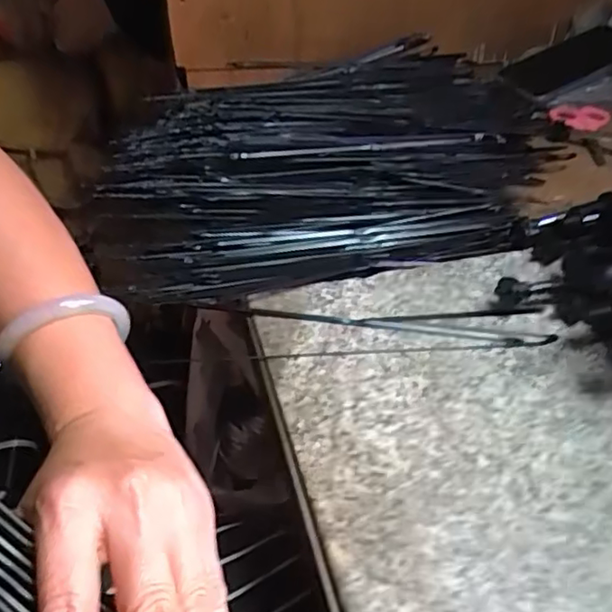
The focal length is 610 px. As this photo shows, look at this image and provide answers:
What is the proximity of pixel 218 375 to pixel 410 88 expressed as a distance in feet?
1.583

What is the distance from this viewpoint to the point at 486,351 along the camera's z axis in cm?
40.1

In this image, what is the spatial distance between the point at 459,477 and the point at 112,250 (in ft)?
0.936

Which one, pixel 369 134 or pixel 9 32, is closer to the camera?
pixel 369 134

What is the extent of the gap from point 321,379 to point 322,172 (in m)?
0.207

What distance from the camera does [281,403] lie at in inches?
14.41

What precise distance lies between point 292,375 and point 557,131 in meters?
0.421

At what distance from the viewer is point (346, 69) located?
24.34 inches

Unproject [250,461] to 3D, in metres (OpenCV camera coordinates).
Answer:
(-0.079, 0.221, 0.855)

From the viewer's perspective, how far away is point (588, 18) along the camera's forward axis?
0.763 m

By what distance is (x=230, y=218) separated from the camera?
0.479 meters

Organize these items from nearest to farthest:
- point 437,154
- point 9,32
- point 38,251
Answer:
point 38,251, point 437,154, point 9,32

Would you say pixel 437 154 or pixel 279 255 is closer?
pixel 279 255

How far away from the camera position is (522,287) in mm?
408

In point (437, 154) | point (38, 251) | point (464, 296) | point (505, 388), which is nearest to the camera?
point (38, 251)

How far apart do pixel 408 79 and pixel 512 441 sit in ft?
1.297

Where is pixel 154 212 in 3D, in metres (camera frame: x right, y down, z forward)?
(-0.118, -0.072, 0.477)

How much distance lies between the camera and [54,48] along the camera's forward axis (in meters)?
0.974

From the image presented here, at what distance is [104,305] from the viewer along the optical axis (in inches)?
12.31

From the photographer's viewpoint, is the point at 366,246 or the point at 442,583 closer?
the point at 442,583

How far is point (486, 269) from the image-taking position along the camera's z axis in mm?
464

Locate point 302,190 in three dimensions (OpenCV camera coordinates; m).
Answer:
(-0.003, -0.093, 0.503)

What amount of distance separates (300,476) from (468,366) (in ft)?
0.444
